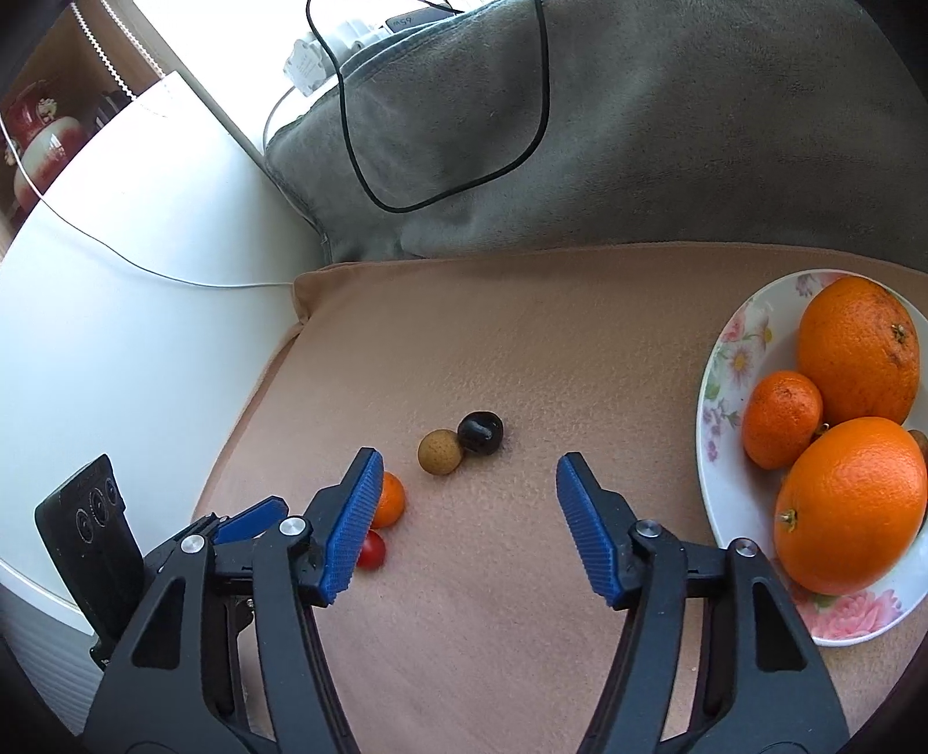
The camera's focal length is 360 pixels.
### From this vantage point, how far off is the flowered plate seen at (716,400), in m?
The depth is 0.13 m.

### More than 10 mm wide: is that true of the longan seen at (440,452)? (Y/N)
Y.

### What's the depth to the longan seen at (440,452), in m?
Estimated at 0.19 m.

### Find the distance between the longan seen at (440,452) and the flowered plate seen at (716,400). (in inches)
Somewhere around 6 in.

